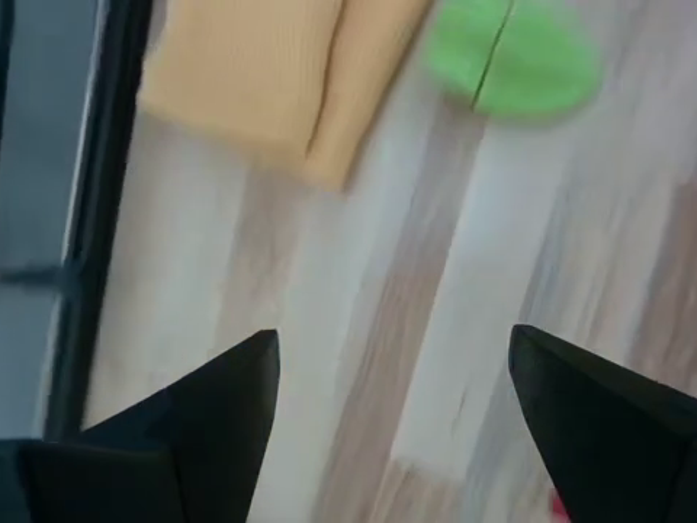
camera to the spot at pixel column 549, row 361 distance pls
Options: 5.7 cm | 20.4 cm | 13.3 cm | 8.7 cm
8.7 cm
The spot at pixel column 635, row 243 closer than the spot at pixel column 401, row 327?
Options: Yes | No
Yes
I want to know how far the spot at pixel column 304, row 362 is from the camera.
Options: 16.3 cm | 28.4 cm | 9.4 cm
28.4 cm
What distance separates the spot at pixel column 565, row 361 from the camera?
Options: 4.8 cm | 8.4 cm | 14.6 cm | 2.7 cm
8.4 cm
